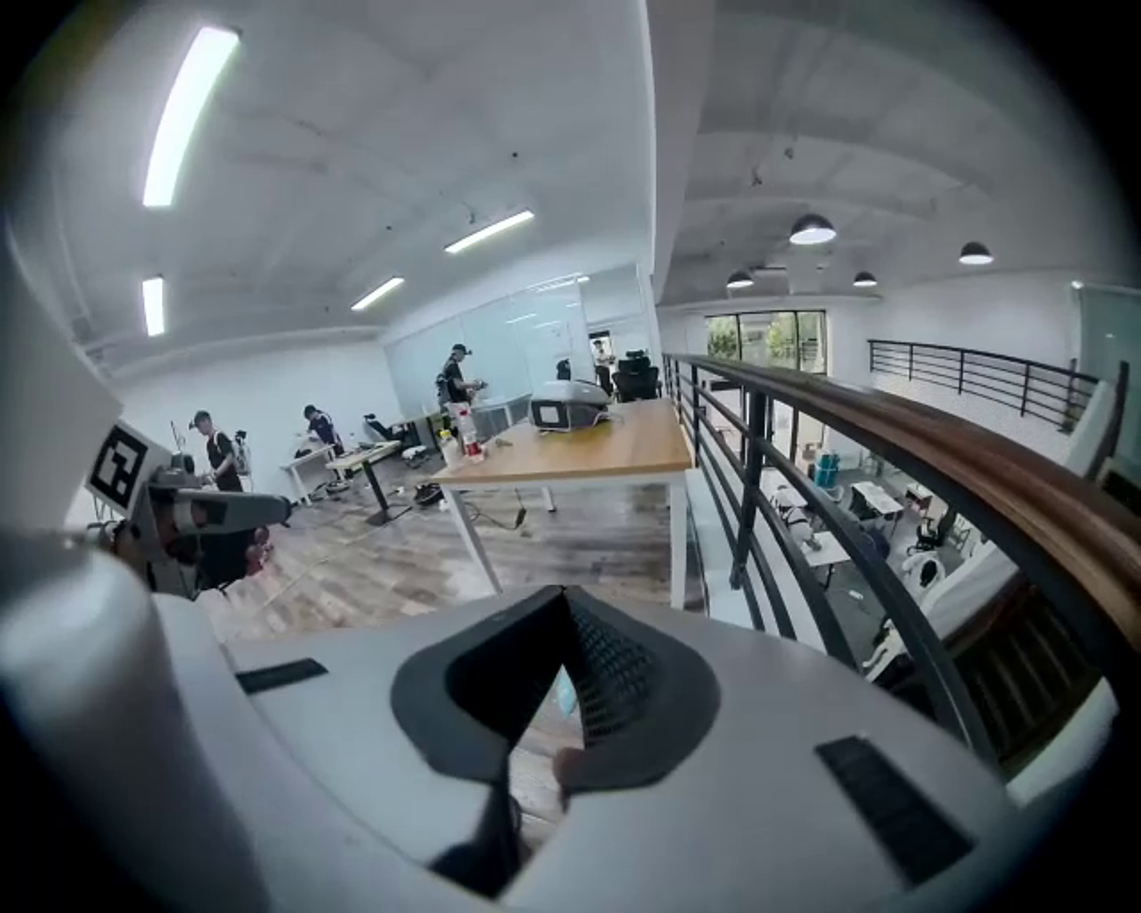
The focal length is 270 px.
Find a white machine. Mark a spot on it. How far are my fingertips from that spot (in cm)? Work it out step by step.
Where the fingertips would meet: at (550, 581), depth ≈ 10.7 cm
White machine: at (560, 403), depth ≈ 126.3 cm
Ahead = object depth - fingertip depth = 126.3 - 10.7 = 115.6 cm
Right of the fingertips ≈ -2.4 cm
Down from the fingertips ≈ -29.2 cm
Total distance = sqrt(ahead^2 + right^2 + down^2) = sqrt(115.6^2 + (-2.4)^2 + (-29.2)^2) = 119.3 cm
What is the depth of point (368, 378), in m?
4.91
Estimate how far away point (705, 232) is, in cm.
396.3
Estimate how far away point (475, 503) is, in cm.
253.1
